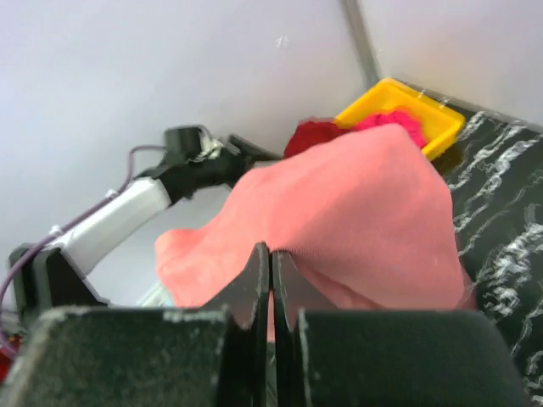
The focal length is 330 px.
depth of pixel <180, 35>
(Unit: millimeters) About 605 mm.
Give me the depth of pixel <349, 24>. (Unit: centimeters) Around 79 cm.
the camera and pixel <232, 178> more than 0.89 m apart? no
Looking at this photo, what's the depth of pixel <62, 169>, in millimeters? Looks like 614 mm.
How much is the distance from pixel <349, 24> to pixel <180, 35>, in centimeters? About 42 cm apart.
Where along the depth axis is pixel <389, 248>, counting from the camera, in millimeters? Maybe 167 mm.
